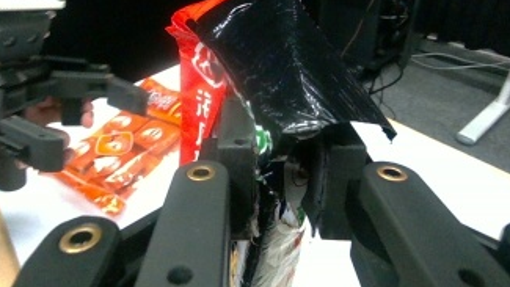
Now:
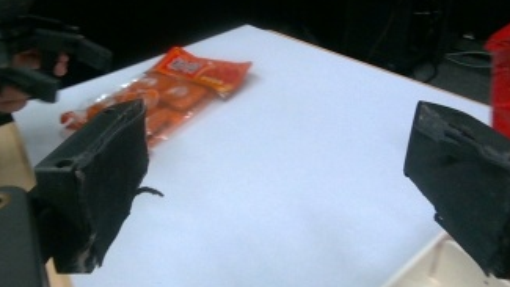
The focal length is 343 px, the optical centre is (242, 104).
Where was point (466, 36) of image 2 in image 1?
[430, 37]
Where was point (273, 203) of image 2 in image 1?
hidden
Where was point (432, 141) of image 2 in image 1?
on the gripper
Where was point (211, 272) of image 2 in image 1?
out of view
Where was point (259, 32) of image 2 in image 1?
hidden
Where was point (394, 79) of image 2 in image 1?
hidden
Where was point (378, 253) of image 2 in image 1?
out of view
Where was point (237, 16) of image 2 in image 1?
hidden
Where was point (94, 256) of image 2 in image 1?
on the gripper
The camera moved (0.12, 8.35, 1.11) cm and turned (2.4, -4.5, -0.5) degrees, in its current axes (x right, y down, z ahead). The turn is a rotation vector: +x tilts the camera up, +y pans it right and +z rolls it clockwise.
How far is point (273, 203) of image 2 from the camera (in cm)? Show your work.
Same point in image 1: hidden, so can't triangulate
Depth ~ 34.1 cm
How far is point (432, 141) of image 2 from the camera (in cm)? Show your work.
Same point in image 1: it moves with the camera, so can't triangulate
Depth ~ 8.6 cm
